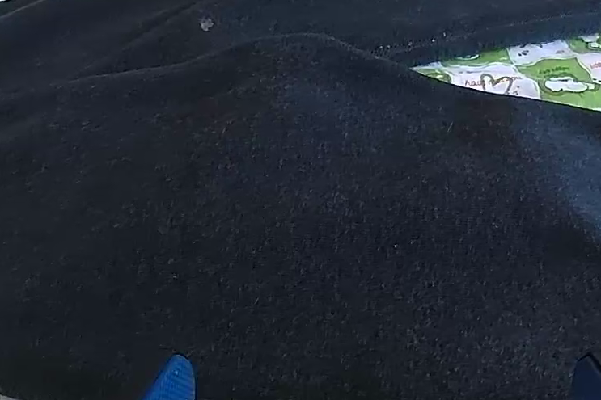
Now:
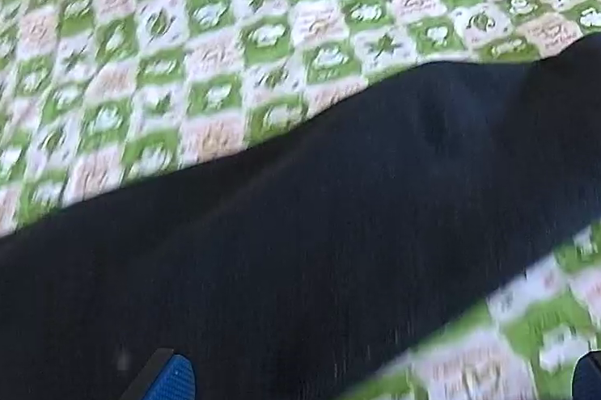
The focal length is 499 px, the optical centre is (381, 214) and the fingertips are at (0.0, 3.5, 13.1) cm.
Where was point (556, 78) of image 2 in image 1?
out of view
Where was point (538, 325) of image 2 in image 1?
[547, 71]
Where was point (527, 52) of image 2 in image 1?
out of view
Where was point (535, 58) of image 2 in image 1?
out of view
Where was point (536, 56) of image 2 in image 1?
out of view
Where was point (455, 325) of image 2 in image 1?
[480, 57]
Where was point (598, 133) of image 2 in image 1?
out of view
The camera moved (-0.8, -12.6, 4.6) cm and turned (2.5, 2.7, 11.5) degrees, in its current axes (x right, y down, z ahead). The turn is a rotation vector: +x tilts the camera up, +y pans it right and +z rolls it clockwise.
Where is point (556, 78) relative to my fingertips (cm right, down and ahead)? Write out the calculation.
Same point in image 1: out of view, so can't triangulate
Depth ~ 28.4 cm
Right of the camera ~ 10.7 cm
Down from the camera ~ -8.3 cm
Offset = (right, down, depth) - fingertips = (10.7, -8.3, 28.4) - (0.0, 3.5, 13.1) = (10.7, -11.8, 15.3) cm
Would the fingertips close on that exact spot? no
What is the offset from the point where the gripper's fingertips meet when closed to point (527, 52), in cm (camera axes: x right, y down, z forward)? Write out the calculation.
Same point in image 1: out of view, so can't triangulate
Depth ~ 31.8 cm
Right of the camera ~ 10.0 cm
Down from the camera ~ -11.1 cm
Offset = (right, down, depth) - fingertips = (10.0, -11.1, 31.8) - (0.0, 3.5, 13.1) = (10.0, -14.6, 18.7) cm
Would the fingertips close on that exact spot? no
